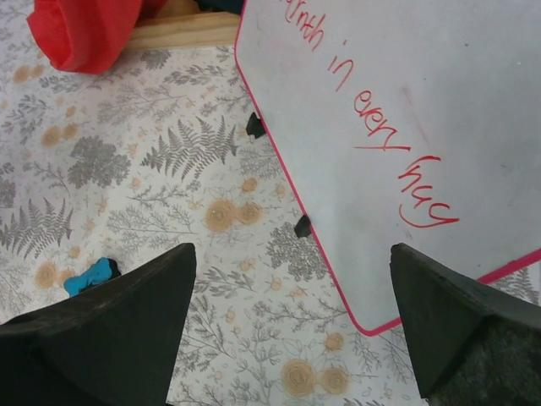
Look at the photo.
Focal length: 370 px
Between the spot at pixel <51, 217> and the spot at pixel <93, 356>, the lens is nearest to the spot at pixel <93, 356>.
The segment joining the spot at pixel <51, 217> and the spot at pixel <158, 115> has a length of 232 millimetres.
The straight-line distance between the spot at pixel <401, 36> and the spot at pixel <233, 194> is 298 millimetres.
From where the picture was taken, the spot at pixel <166, 172> is about 540 millimetres away.
Looking through the camera, the spot at pixel <233, 194> is about 492 millimetres away.
